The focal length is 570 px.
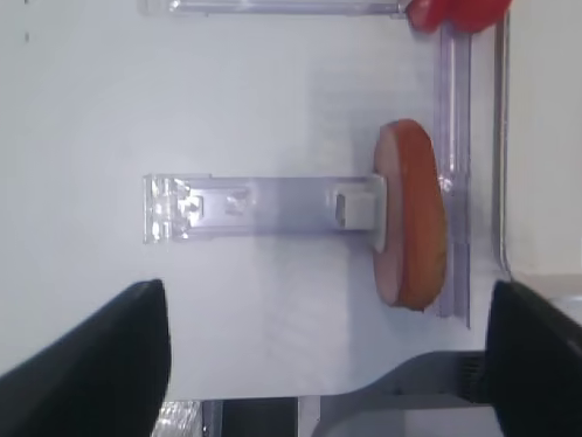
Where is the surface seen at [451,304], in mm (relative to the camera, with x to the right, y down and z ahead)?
(95, 51, 341)

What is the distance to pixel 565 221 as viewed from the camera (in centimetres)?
33.7

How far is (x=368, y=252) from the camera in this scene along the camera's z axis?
337 mm

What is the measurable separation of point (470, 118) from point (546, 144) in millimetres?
49

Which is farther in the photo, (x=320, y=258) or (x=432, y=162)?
(x=320, y=258)

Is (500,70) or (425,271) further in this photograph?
(500,70)

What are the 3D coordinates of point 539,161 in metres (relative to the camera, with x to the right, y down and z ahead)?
(0.148, -0.034, 0.333)

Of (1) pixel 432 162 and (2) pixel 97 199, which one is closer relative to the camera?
(1) pixel 432 162

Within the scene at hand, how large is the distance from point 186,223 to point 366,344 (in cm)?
12.6

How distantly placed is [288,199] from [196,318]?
86mm

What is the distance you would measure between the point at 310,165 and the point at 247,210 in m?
0.045

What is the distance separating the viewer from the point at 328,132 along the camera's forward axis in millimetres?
328

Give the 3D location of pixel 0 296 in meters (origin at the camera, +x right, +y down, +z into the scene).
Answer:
(-0.160, 0.042, 0.334)

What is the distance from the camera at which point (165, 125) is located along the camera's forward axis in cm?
32.6

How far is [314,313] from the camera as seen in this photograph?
1.116ft

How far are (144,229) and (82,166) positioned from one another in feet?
0.160

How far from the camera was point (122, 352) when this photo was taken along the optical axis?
0.099m

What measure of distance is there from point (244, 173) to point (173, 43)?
0.273 feet

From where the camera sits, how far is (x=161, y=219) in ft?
1.088

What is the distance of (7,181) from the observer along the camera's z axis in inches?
12.90

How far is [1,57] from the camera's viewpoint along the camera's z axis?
320mm
